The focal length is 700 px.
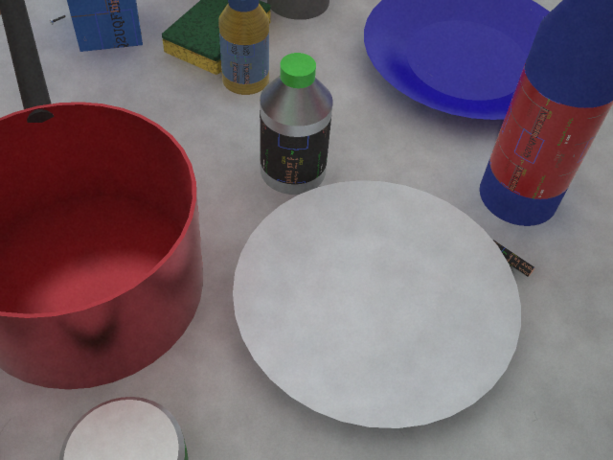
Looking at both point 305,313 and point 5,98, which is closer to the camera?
point 305,313

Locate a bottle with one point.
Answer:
(294, 126)

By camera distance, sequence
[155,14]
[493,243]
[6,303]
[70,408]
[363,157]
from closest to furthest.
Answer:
1. [70,408]
2. [6,303]
3. [493,243]
4. [363,157]
5. [155,14]

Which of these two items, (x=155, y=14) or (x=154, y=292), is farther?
(x=155, y=14)

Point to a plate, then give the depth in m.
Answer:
(376,304), 0.597 m

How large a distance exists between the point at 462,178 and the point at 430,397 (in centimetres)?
24.4

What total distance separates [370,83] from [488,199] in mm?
198

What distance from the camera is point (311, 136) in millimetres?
613

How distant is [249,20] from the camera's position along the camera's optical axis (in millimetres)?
685

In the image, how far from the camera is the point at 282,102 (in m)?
0.596

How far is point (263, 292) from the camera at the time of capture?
588 millimetres

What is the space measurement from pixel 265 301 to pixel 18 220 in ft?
0.781

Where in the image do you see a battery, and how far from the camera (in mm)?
(516, 261), 624 mm

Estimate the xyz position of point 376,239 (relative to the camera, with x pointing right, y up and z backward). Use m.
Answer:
(0.064, -0.008, -0.639)

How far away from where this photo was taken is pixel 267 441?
0.526m

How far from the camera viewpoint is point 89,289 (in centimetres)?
59.2

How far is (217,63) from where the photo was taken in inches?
29.71

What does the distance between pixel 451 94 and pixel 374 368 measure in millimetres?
341

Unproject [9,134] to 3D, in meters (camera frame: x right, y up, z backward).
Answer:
(-0.239, 0.077, -0.566)

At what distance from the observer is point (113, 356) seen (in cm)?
51.7
